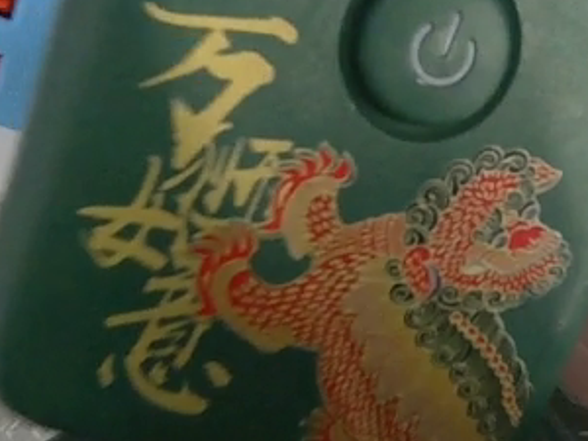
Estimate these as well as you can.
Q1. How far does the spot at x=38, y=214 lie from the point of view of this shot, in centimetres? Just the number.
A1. 6.8

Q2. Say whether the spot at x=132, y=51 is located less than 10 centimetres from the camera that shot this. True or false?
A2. true

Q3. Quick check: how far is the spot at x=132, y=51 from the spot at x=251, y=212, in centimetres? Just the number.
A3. 1.6

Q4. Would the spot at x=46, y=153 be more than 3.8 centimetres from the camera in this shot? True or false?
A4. true

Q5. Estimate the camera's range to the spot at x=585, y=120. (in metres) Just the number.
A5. 0.072

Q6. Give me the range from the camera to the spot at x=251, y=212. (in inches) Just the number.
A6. 2.7

